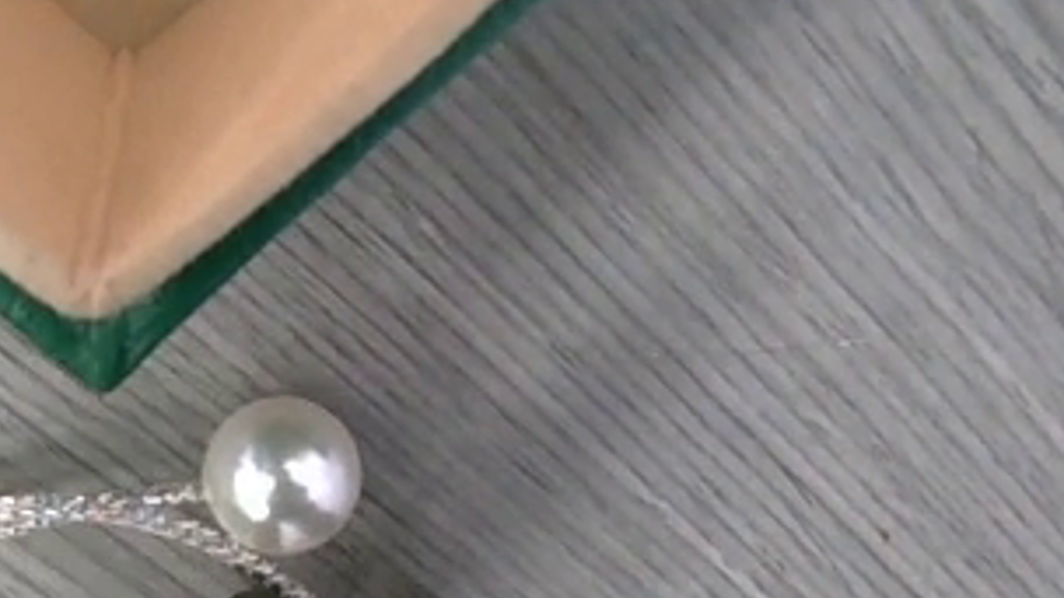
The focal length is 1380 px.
**Question:** Should the pearl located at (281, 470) go left or right if it is to be horizontally centred in this photo?
**Answer:** right

**Question:** Would the pearl be narrow enough to fit between fingers spread 1.3 inches apart? Write 1 for yes and 0 for no.
**Answer:** 1

